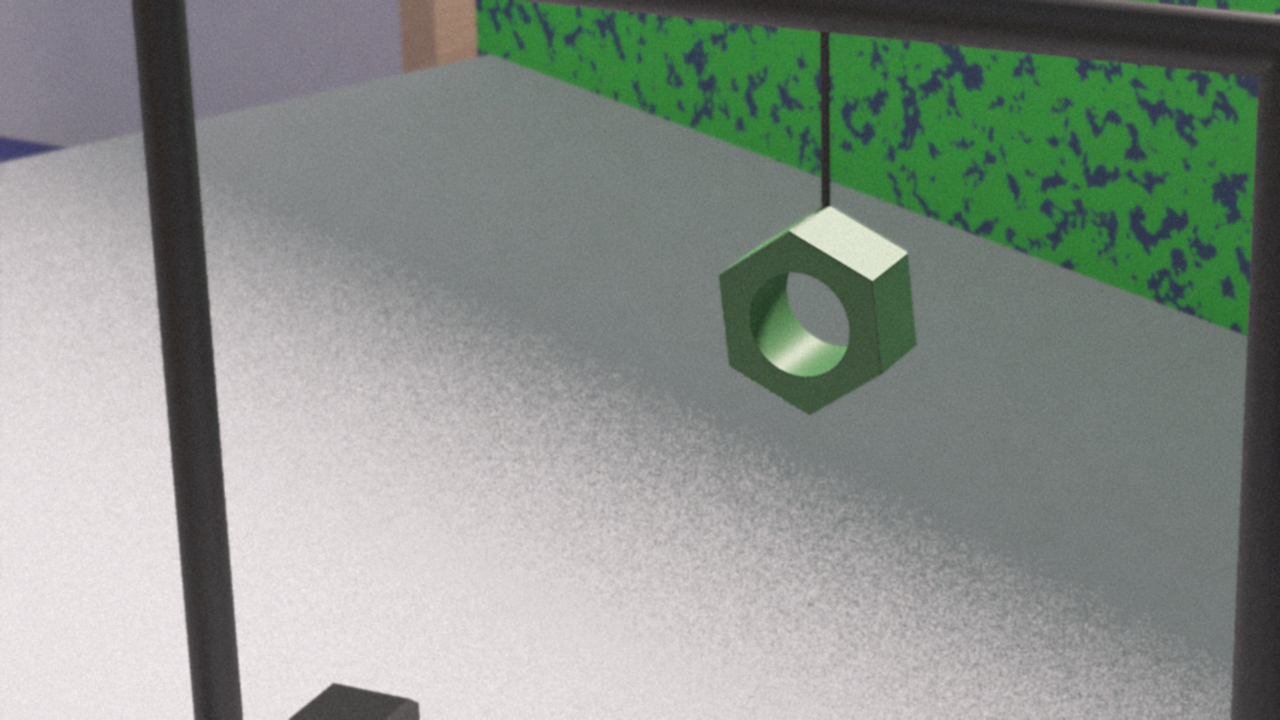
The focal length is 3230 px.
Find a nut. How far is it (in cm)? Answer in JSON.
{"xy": [860, 289], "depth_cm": 72.0}
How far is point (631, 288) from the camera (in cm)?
130.1
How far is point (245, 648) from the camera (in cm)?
100.7
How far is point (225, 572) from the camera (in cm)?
85.7
